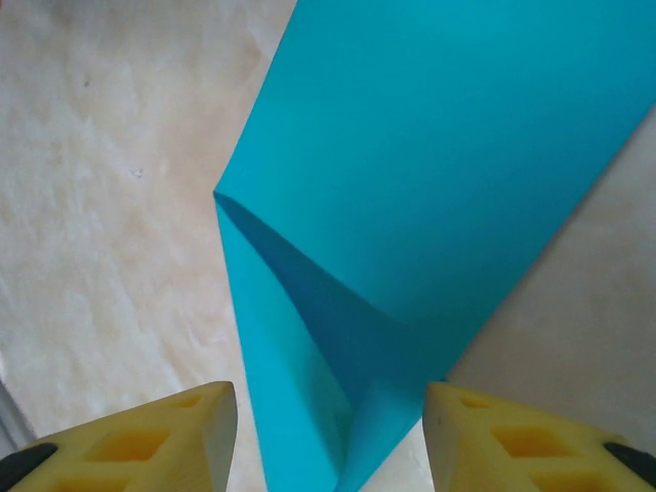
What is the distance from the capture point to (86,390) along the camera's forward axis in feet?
0.66

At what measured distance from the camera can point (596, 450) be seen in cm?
6.2

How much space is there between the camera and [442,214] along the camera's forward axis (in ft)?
0.35

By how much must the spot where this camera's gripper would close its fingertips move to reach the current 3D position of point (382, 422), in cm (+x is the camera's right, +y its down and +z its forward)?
(1.5, 1.4, 2.3)

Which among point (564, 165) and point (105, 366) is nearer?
point (564, 165)

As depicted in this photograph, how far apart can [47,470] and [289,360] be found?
79 mm

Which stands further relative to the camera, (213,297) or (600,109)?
(213,297)

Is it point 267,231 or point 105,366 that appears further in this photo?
point 105,366

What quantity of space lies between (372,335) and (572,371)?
0.05 meters

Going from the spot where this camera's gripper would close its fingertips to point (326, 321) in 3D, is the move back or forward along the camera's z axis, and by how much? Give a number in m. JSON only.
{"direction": "forward", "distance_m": 0.031}

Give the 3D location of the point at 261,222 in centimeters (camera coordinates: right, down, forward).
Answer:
(-2.2, -0.9, 13.7)

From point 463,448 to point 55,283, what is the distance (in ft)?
0.72

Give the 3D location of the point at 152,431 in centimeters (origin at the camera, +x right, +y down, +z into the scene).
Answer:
(-3.1, 3.2, 7.0)

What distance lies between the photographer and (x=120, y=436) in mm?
70

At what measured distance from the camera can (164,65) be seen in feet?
0.52

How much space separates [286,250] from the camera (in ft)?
0.43

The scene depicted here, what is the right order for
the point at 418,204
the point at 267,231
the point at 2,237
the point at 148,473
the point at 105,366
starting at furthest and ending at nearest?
the point at 2,237, the point at 105,366, the point at 267,231, the point at 418,204, the point at 148,473

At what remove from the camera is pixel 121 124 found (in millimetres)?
176

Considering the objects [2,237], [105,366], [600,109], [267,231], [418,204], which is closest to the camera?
[600,109]

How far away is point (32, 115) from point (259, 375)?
0.20 meters

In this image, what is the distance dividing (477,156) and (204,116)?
10.0 cm

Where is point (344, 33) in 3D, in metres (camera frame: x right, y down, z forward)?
(0.005, -0.064, 0.118)

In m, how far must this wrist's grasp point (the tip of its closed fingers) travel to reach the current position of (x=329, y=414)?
0.03

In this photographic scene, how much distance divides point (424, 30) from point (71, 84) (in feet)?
0.58

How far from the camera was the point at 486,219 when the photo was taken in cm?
10.0

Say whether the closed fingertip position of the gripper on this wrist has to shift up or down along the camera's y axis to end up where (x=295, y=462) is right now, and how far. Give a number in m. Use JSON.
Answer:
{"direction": "down", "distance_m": 0.034}

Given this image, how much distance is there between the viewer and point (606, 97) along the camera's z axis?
0.09 metres
